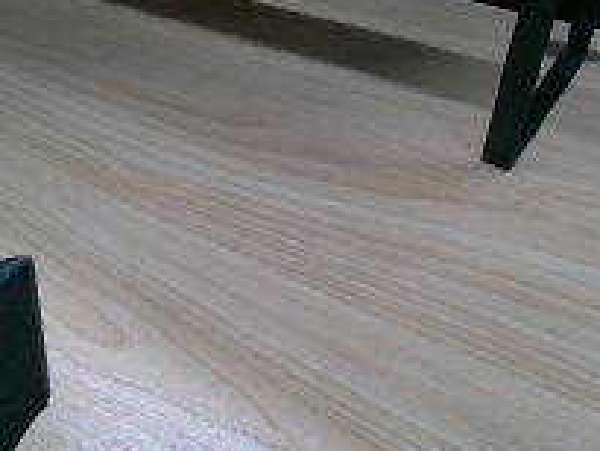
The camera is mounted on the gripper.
**What's the distance from my viewpoint to the spot at pixel (317, 253) in metres?**
Looks like 0.253m.

**Estimate depth: the spot at pixel (264, 414). Answer in metres.**
The camera is 0.181m from the spot at pixel (264, 414).

**Is the spot at pixel (244, 194) farther from the camera than the spot at pixel (191, 74), or is it the other way around?**
The spot at pixel (191, 74).

